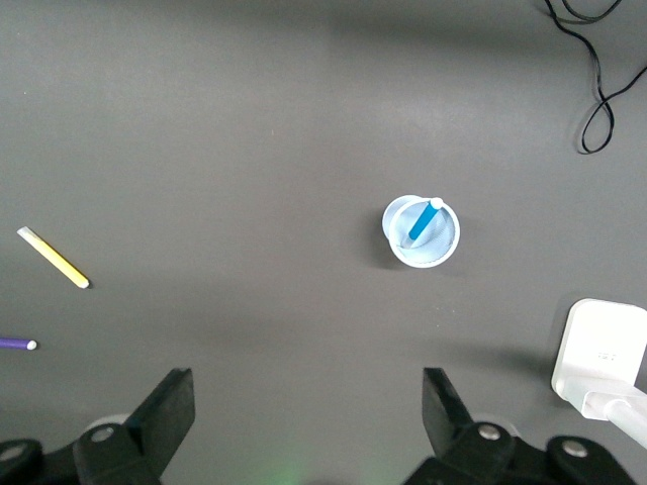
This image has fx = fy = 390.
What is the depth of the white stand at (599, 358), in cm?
55.7
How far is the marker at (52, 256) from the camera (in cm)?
60.5
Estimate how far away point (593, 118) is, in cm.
55.2
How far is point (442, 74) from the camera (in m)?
0.55
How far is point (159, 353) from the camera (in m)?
0.64
